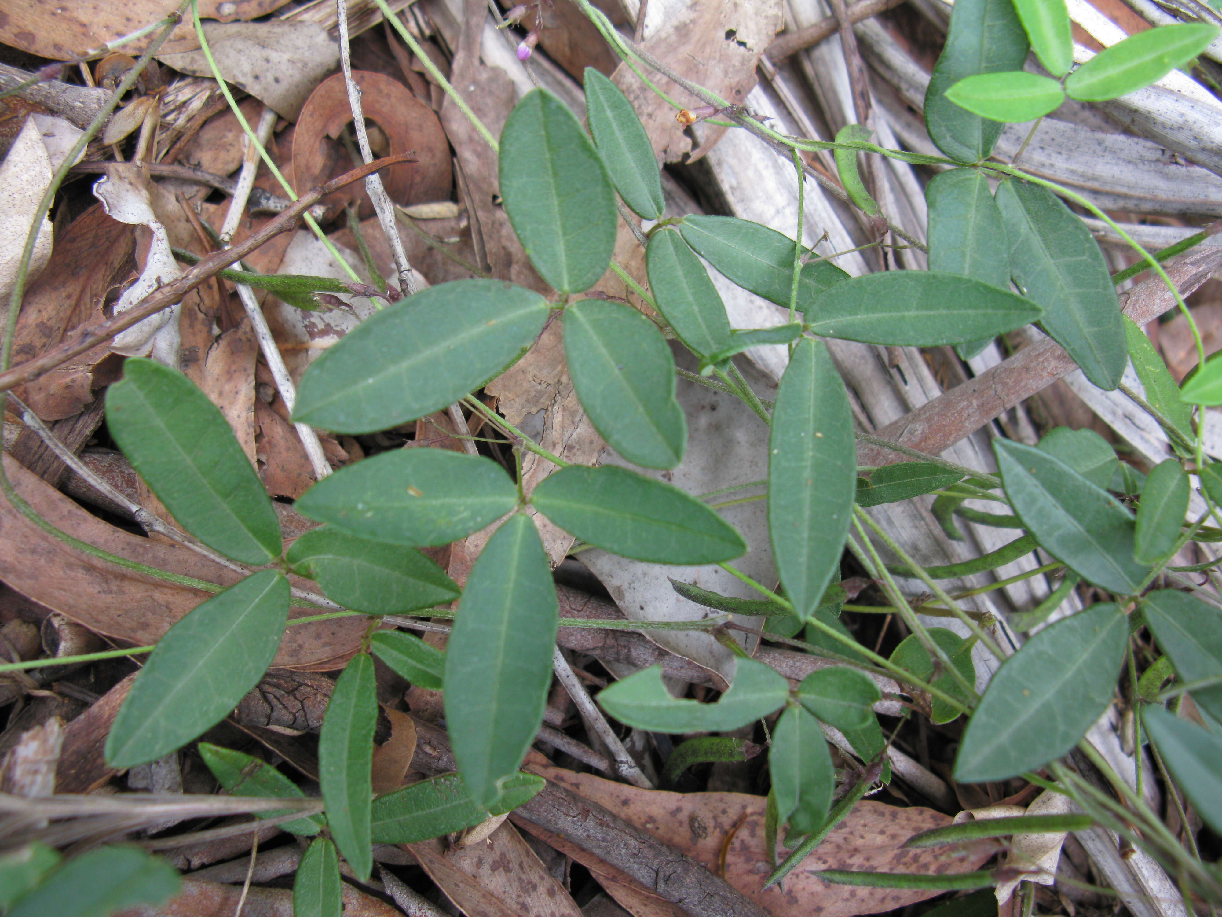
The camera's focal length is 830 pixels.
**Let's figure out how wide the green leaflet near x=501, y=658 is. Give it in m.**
0.015 m

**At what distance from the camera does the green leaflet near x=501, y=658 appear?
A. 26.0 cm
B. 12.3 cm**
B

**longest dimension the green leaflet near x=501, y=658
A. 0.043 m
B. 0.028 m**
A

